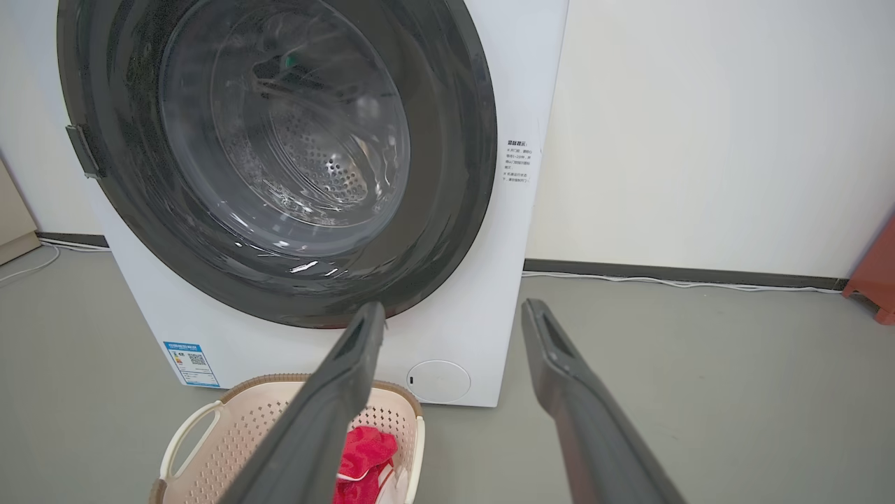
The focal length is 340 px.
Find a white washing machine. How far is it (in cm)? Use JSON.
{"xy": [305, 134], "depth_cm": 43.8}
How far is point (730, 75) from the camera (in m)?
0.785
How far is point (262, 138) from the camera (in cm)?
44.5
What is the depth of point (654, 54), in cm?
77.7
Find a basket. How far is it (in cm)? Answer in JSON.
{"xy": [249, 407], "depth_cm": 53.4}
